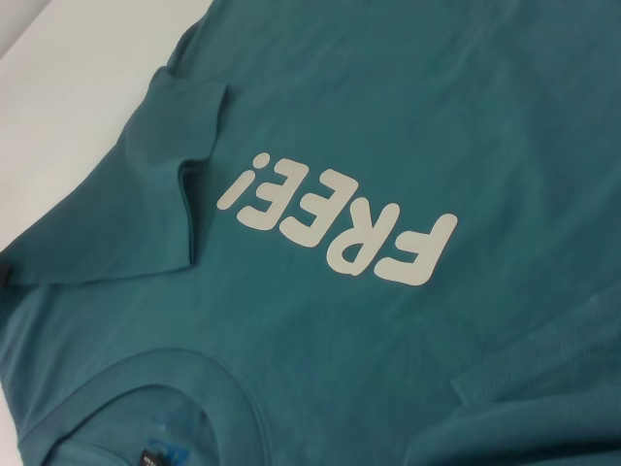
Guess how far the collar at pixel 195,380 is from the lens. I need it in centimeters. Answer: 34.4 cm
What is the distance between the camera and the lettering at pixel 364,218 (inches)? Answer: 13.7 in
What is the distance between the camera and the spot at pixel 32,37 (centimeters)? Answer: 75.0 cm
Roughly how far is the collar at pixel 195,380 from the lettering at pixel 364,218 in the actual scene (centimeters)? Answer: 13.6 cm
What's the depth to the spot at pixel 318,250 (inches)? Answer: 13.8 in
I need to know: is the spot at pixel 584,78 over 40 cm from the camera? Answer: No
